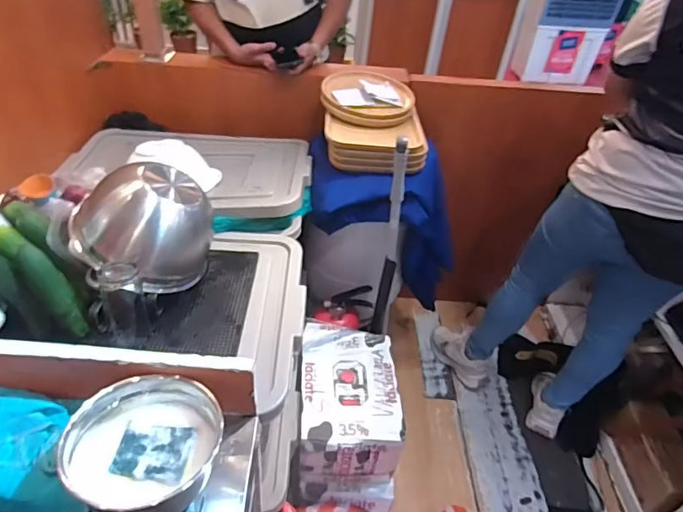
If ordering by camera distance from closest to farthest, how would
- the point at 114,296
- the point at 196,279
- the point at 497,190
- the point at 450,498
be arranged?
the point at 114,296 < the point at 196,279 < the point at 450,498 < the point at 497,190

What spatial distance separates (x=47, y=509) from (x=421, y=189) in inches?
39.28

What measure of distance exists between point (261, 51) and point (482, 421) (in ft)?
4.54

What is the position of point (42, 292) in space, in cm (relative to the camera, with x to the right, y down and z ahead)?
(-48.4, 6.0, 72.5)

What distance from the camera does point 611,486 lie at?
57.40 inches

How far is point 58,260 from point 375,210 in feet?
2.23

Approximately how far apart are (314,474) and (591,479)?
90.6 cm

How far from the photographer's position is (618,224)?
1038mm

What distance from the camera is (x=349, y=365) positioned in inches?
47.26

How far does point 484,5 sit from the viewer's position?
7.221 ft

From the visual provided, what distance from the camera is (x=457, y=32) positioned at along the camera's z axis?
7.466 ft

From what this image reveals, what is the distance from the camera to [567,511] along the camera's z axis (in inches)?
55.18

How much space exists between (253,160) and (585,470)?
4.506 ft

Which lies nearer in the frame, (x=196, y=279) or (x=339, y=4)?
(x=196, y=279)

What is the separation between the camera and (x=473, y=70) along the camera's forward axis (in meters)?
2.38

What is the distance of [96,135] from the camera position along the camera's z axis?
1.29 m

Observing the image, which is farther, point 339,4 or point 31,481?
point 339,4

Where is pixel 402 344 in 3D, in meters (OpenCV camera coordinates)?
(0.235, 0.349, 1.866)

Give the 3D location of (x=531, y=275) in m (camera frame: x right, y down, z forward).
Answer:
(0.530, 0.054, 1.353)

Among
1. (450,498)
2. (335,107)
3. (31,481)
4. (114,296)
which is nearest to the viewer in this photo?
(31,481)

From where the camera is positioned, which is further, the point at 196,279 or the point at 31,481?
the point at 196,279

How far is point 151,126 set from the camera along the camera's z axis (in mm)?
1478

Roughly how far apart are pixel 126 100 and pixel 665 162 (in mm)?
1406
